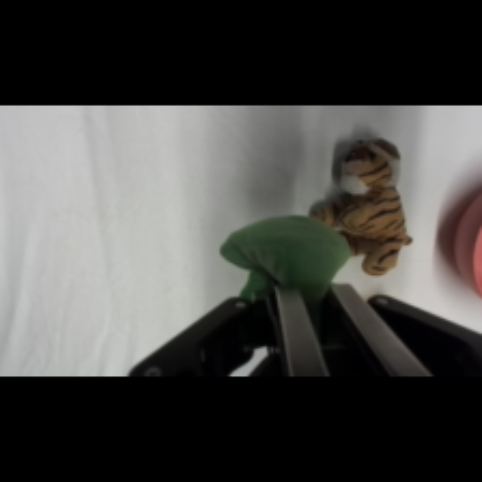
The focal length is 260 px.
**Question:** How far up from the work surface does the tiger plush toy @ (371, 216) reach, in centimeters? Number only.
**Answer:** 7.2

